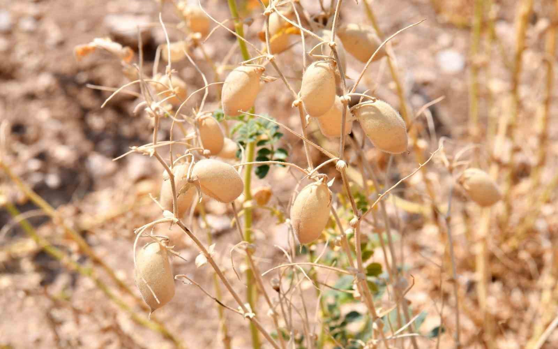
**Question:** How wide is the fuzzy pod at (155,275) where the fingers would close on it?
**Answer:** 1.3 cm

**Question:** how far between the small stone at (128,28) and the fuzzy pod at (155,275)
**Answer:** 37.6 cm

**Question:** Length of the fuzzy pod at (155,275)?
**Answer:** 2.2 cm

**Question:** Please tell me how long the small stone at (128,28) is.
**Answer:** 3.6 cm

**Question:** Would you say the small stone at (128,28) or the fuzzy pod at (155,275) is farther from the camera?
**Answer:** the small stone

